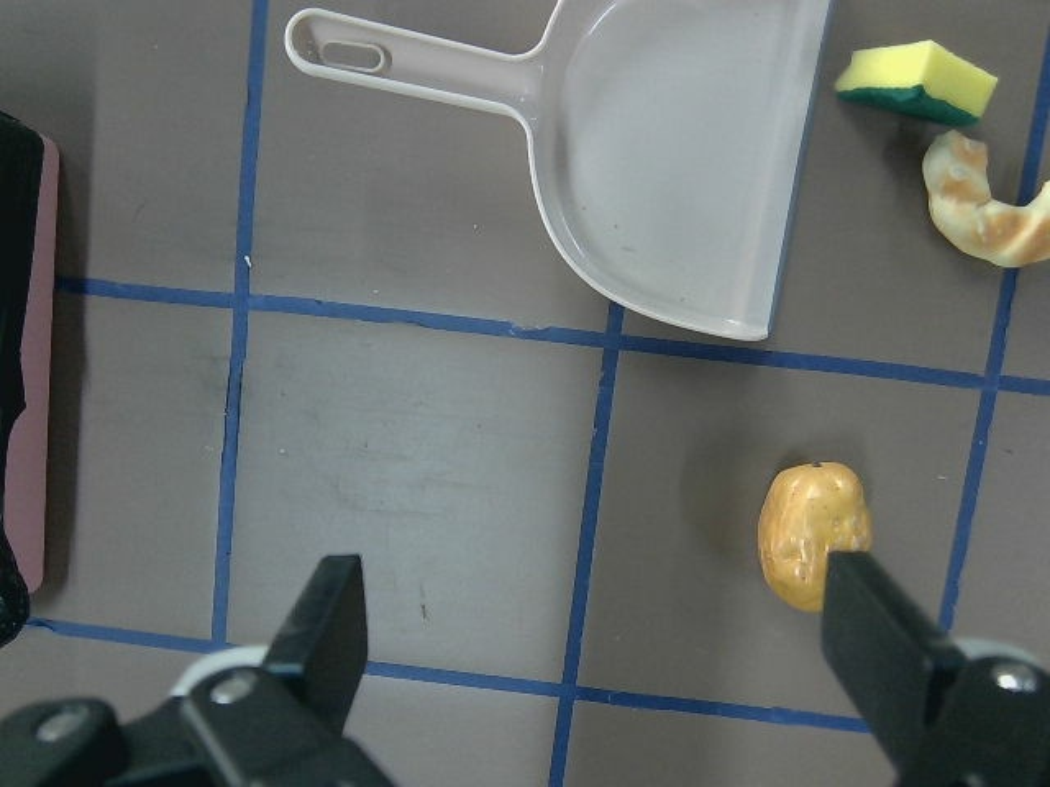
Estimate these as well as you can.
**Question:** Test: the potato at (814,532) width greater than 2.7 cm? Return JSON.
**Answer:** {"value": true}

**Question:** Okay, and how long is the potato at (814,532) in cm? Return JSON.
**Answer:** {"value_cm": 8.9}

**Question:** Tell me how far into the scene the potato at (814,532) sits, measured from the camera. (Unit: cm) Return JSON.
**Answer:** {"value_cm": 43.9}

